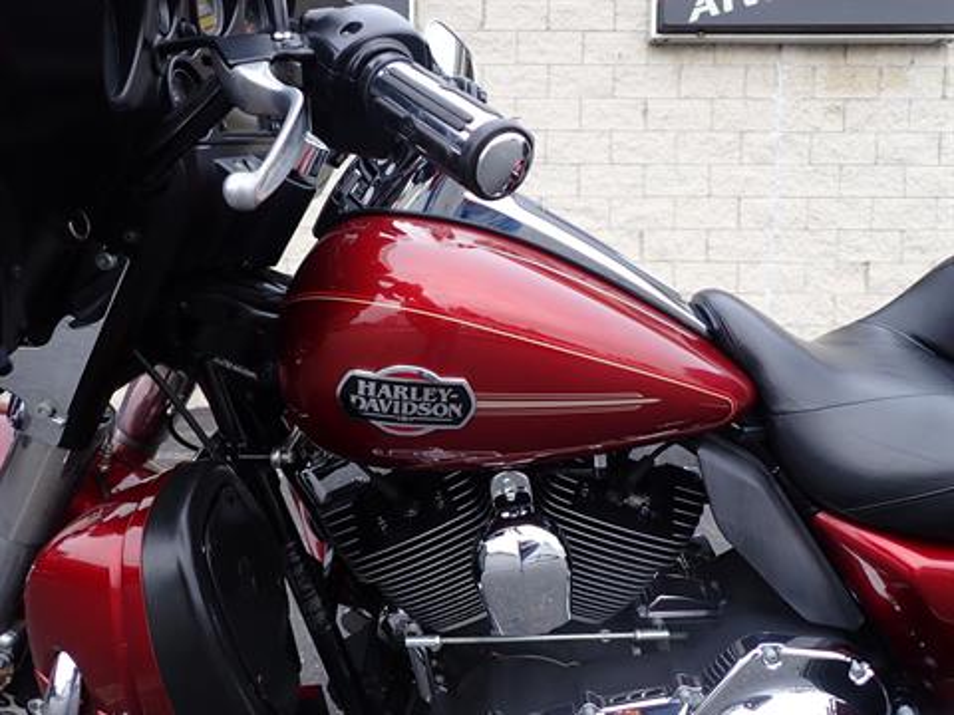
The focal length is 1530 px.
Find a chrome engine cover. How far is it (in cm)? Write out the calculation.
Location: (521, 565)
Edges: (507, 471), (533, 634)
Size in the image = √((533 - 507)² + (634 - 471)²) = 165 px
Actual size ≈ 18.0 cm
Depth = focal length × actual size / size in the image = 1530 × 18.0 / 165 = 166.9 cm
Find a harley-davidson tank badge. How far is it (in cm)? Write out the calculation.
Location: (408, 400)
Edges: (338, 392), (476, 408)
Size in the image = √((476 - 338)² + (408 - 392)²) = 139 px
Actual size ≈ 14.5 cm
Depth = focal length × actual size / size in the image = 1530 × 14.5 / 139 = 159.6 cm
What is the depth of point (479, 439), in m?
1.621
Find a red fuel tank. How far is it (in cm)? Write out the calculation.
Location: (485, 354)
Edges: (283, 322), (752, 390)
Size in the image = √((752 - 283)² + (390 - 322)²) = 474 px
Actual size ≈ 49.8 cm
Depth = focal length × actual size / size in the image = 1530 × 49.8 / 474 = 160.7 cm
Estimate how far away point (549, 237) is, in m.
1.656
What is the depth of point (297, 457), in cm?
175.0
